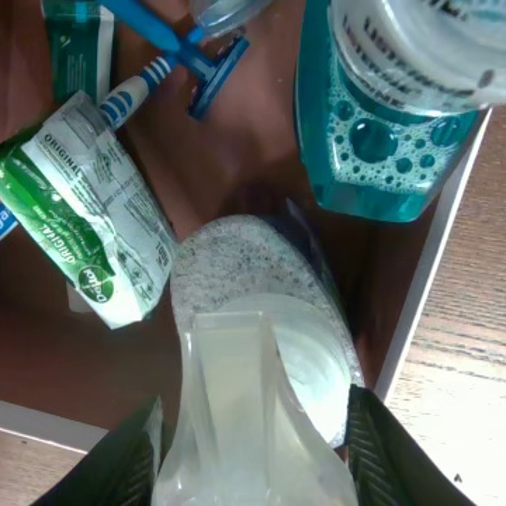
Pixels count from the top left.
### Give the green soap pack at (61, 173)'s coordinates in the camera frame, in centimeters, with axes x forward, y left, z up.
(16.1, 6.2, 2.8)

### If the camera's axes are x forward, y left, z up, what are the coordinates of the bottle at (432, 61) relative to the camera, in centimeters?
(4.5, -2.0, 1.9)

